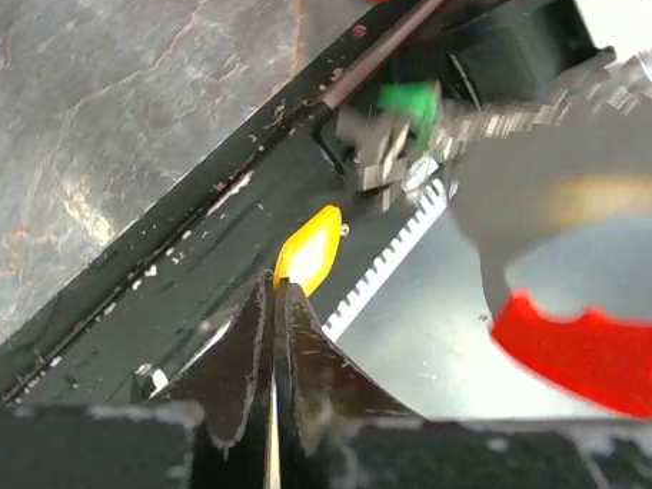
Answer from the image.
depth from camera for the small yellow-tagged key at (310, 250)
From where the picture was taken, the small yellow-tagged key at (310, 250) is about 16.6 cm away.

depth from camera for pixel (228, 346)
From where the picture was taken, pixel (228, 346) is about 10.2 cm away.

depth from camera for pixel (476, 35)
From where the picture was taken, pixel (476, 35) is about 35.8 cm away.

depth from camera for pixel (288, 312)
From where the picture was taken, pixel (288, 312) is about 12.2 cm away.

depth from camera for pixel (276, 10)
From where the picture was taken, pixel (276, 10) is about 42.7 cm away.

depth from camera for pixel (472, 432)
From where the picture was taken, pixel (472, 432) is about 3.4 cm away.

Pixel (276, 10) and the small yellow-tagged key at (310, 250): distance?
The direct distance between pixel (276, 10) and the small yellow-tagged key at (310, 250) works out to 31.1 cm.

